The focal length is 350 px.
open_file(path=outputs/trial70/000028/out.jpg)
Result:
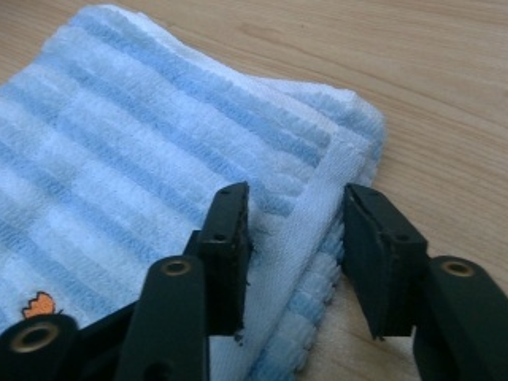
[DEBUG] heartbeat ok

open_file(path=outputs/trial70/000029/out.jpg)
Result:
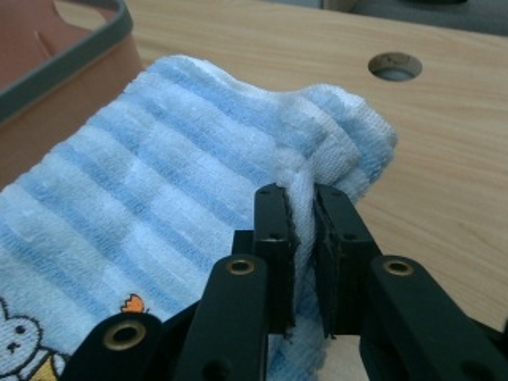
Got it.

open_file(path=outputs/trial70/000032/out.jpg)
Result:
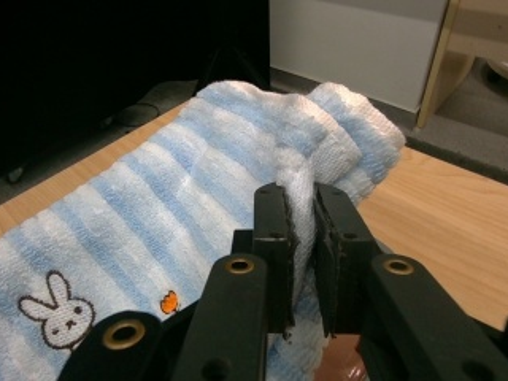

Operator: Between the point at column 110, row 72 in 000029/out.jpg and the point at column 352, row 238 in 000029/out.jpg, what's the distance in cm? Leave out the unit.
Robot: 25.5
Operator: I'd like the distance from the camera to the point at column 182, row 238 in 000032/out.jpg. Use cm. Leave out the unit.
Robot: 13.4
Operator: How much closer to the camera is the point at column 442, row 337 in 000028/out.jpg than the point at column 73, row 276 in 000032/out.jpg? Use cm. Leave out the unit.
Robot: 6.2
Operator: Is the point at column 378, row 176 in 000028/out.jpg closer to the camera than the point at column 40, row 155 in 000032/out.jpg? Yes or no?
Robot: Yes.
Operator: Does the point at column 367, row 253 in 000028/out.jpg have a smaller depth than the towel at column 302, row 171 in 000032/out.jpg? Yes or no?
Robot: Yes.
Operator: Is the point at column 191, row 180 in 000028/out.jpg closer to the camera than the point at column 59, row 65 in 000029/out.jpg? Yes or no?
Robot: Yes.
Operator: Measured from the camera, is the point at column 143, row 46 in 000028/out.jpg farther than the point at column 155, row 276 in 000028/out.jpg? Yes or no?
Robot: Yes.
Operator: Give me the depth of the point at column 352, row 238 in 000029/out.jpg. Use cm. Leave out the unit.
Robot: 7.6
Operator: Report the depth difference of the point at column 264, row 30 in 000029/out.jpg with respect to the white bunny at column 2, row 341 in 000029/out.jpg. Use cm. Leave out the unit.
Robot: 30.1
